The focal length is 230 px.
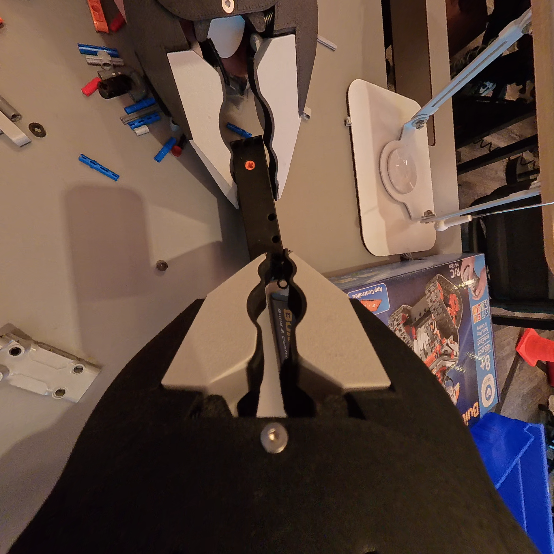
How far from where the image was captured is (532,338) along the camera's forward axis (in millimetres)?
2260

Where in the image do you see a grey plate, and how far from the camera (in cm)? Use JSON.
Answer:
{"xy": [45, 366], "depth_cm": 14.8}

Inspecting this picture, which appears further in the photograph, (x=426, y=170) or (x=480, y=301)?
(x=426, y=170)

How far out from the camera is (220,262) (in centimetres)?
21.1

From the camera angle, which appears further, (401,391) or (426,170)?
(426,170)

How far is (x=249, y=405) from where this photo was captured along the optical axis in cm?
21.8

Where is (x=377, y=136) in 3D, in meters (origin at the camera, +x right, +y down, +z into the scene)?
(0.134, -0.188, 0.310)

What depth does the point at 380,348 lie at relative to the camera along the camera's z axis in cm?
7.4

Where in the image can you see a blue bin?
[515, 467]

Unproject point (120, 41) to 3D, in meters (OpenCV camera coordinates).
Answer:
(-0.119, -0.179, 0.177)

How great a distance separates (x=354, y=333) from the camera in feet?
0.261

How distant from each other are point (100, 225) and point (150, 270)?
0.046 meters

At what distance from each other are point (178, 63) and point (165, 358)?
14.7 cm

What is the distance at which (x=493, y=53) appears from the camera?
22.7 centimetres

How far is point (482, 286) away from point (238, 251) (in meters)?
0.342

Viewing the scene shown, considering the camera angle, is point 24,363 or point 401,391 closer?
point 401,391

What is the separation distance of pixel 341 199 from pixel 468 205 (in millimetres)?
2300

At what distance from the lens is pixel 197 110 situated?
5.44 inches

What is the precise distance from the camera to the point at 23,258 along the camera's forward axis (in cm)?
14.9
